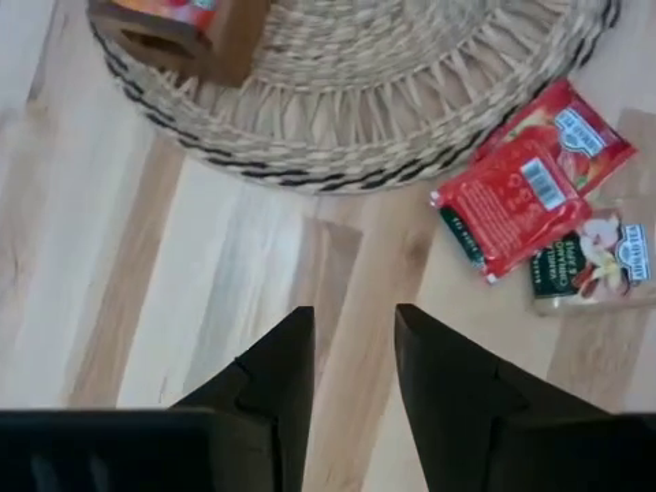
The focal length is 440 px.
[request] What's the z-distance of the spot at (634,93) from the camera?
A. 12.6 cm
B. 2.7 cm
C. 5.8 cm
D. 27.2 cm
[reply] D.
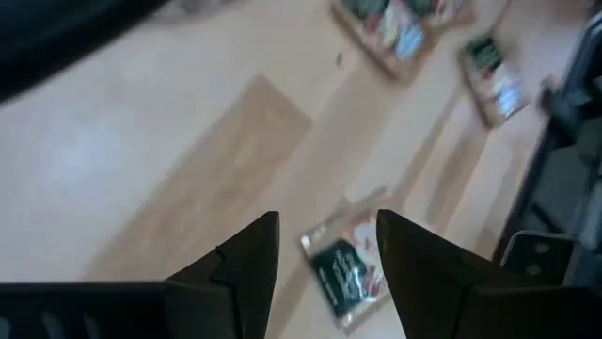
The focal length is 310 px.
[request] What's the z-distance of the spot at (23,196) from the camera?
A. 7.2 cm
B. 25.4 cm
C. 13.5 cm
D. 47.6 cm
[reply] C.
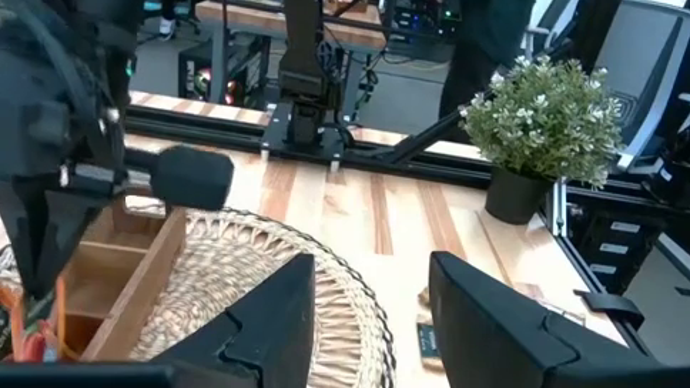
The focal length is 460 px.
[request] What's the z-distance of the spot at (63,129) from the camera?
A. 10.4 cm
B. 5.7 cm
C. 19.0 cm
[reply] C.
